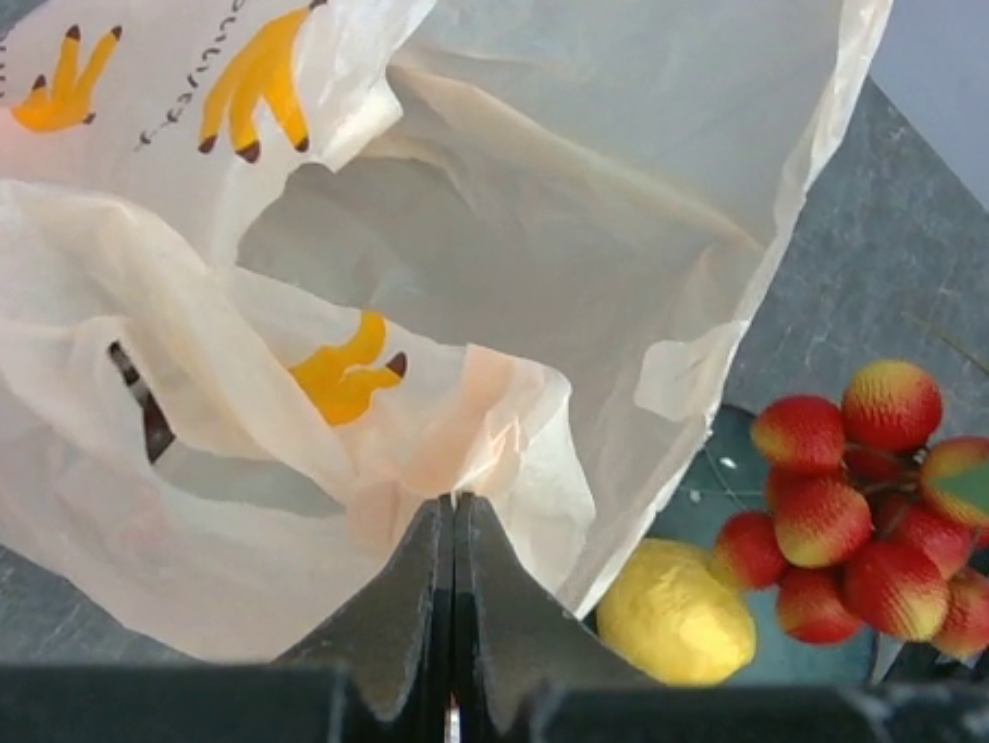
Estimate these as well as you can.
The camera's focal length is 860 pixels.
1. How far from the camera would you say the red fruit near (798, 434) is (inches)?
14.1 inches
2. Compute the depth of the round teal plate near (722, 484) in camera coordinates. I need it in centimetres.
50.9 centimetres
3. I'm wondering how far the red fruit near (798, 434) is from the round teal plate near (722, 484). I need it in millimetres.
156 millimetres
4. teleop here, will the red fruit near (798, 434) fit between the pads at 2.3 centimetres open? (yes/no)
no
